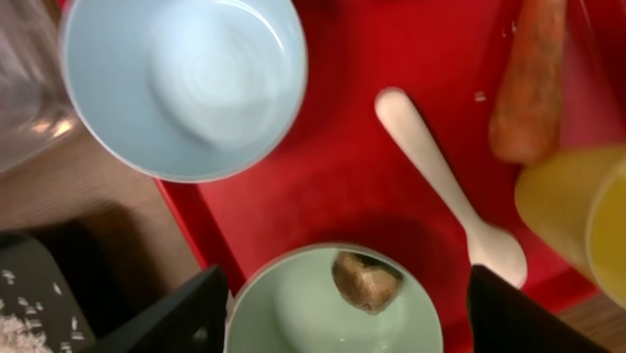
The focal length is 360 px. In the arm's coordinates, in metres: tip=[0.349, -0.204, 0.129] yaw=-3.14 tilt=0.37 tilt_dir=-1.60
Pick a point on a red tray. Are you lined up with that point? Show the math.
Red tray: at (336, 189)
Going straight down, the gripper lands at: (346, 192)
Error right in the picture ≈ -0.006 m
Error up in the picture ≈ 0.002 m
Picture right, in the arm's axes = (cos(yaw), sin(yaw)) = (cos(-3.14), sin(-3.14)) = (-1.000, -0.002)
Picture up, in the arm's axes = (-sin(yaw), cos(yaw)) = (0.002, -1.000)
Move = error right × picture right + error up × picture up = -0.006 × (-1.000, -0.002) + 0.002 × (0.002, -1.000) = (0.006, -0.002) m
Goal = tip + move = (0.349, -0.204) + (0.006, -0.002) = (0.355, -0.206) m
Length of the move = √(0.006² + (-0.002)²) = 0.006 m
Lined up (within 0.02 m)? 0.006 < 0.02, so yes
